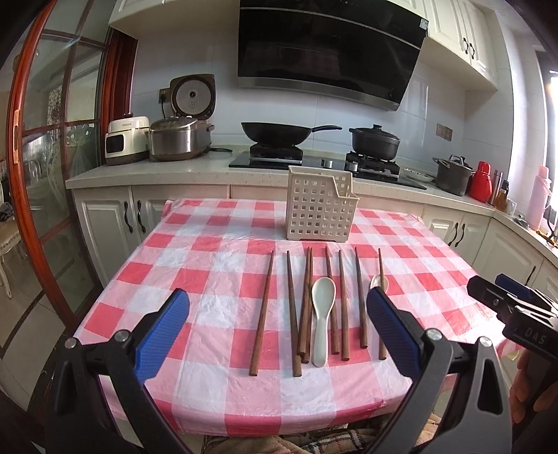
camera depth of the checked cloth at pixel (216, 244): 17 in
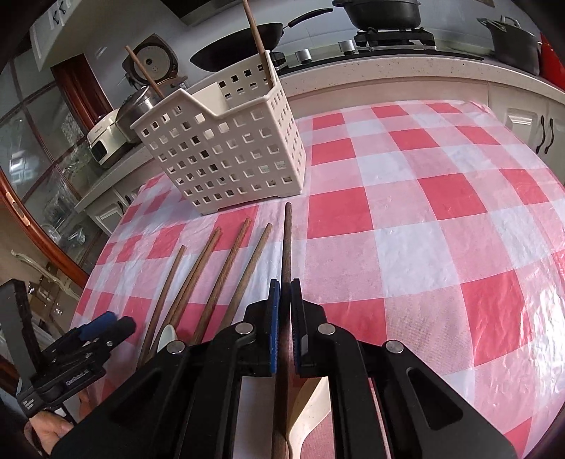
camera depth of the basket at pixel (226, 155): 8 in
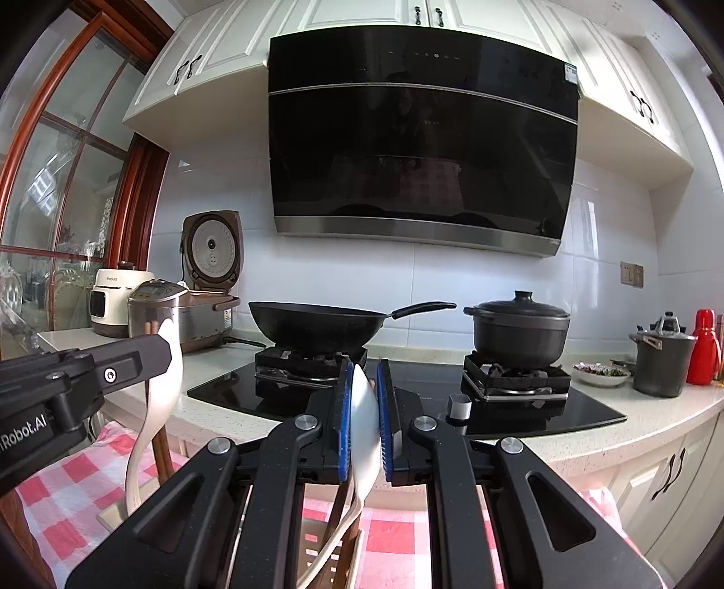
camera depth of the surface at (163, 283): 23 in
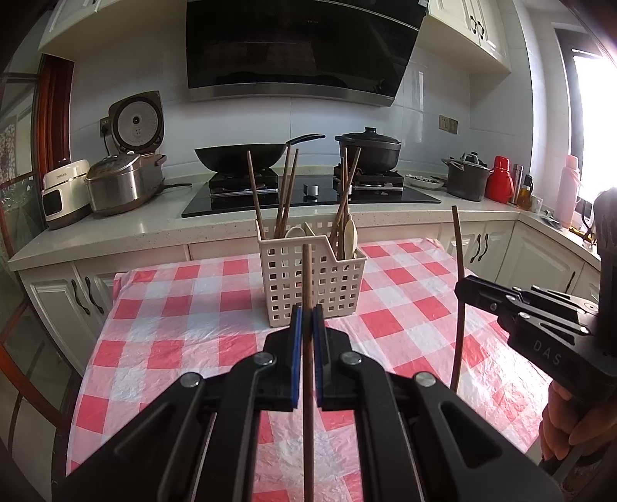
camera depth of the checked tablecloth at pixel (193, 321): 14 in
